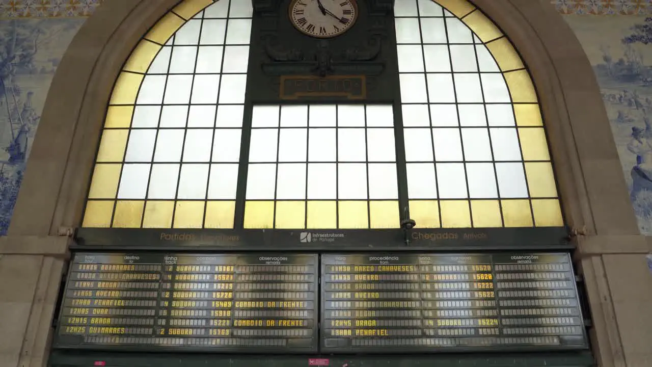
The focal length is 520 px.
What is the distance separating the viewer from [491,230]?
7348mm

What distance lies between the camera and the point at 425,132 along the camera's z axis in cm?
817

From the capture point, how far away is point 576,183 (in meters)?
7.48

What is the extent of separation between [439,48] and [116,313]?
21.1ft

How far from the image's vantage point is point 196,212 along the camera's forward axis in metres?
7.56

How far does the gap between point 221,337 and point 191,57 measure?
15.6 ft

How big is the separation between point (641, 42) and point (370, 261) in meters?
6.01

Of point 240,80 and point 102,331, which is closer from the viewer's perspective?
point 102,331

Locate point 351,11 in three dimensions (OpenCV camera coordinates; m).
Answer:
(0.45, -2.99, 9.09)

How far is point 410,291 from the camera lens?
678 centimetres

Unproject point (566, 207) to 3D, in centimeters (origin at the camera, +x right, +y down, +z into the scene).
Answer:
(345, 34, 750)

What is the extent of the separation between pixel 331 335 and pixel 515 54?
220 inches

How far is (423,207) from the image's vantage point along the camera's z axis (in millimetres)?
7594

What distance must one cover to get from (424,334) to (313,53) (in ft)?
15.8

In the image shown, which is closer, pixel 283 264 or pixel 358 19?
pixel 283 264

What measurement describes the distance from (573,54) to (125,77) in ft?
24.1

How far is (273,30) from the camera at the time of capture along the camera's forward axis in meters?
8.96

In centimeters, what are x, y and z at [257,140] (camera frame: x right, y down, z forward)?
(-106, -67, 811)

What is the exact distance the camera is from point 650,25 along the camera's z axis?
8.81 m

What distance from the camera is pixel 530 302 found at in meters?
6.71

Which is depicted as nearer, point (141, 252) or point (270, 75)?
point (141, 252)
